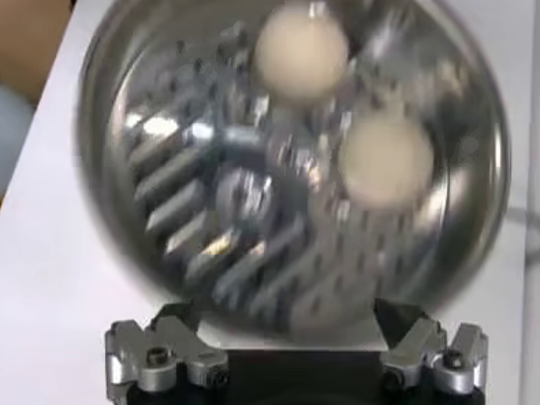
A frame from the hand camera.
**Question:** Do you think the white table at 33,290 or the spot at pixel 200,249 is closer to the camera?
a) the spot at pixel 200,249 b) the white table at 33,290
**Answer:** a)

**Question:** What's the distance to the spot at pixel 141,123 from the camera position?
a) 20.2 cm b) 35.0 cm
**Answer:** b)

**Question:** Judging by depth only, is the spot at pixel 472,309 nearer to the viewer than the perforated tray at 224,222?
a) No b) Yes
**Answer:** a)

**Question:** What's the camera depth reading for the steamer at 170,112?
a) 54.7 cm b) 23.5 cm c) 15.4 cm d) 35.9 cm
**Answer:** d)

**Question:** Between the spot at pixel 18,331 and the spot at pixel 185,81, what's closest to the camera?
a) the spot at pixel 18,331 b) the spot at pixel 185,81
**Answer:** b)

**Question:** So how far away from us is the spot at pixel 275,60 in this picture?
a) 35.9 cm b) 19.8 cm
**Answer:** a)

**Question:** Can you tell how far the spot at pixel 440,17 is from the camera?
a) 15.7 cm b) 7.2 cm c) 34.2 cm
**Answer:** c)

